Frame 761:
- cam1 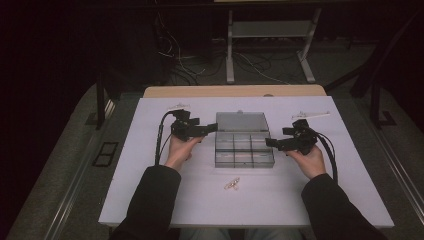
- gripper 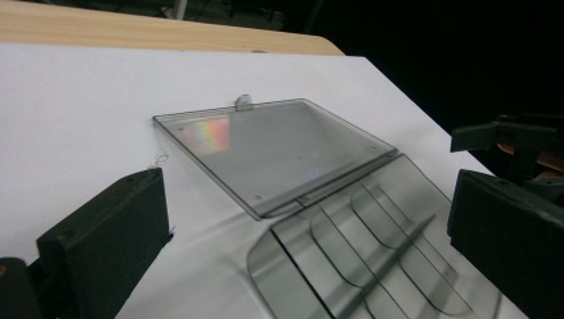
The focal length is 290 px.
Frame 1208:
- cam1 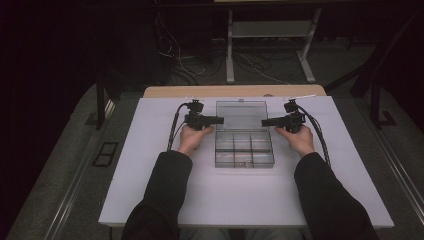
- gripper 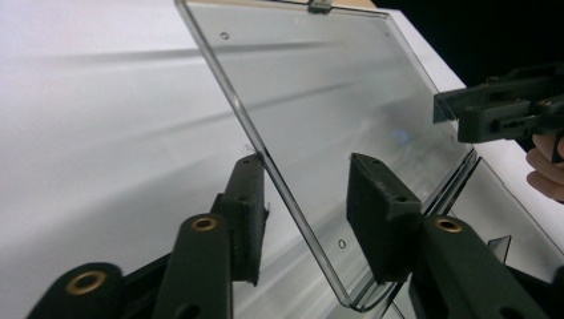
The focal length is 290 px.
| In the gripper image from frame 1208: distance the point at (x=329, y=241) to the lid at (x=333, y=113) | 10.2 cm |
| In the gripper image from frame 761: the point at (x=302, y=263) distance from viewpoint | 19.6 cm |
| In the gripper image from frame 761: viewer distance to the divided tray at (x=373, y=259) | 22.7 cm |
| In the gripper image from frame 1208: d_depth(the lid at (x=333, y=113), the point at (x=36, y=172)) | 11.3 cm |
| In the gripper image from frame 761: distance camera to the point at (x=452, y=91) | 87.9 cm |
